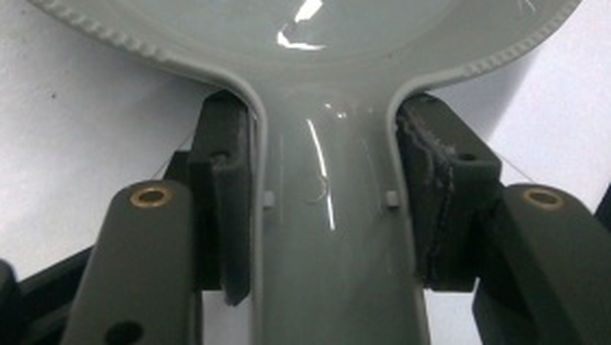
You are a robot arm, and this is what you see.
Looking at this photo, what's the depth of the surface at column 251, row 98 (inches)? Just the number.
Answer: 3.8
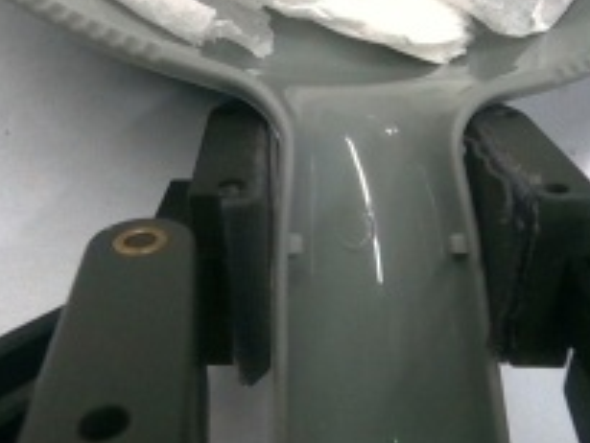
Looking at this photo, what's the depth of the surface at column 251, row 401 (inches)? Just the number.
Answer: 4.2
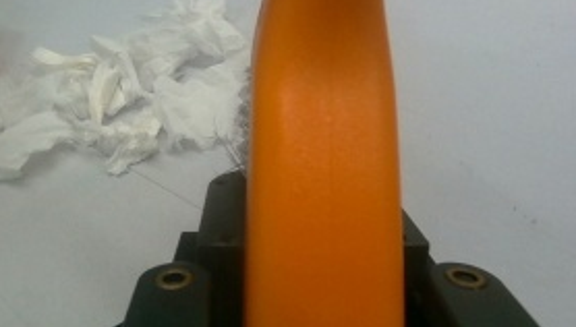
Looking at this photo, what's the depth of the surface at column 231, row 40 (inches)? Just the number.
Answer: 11.8
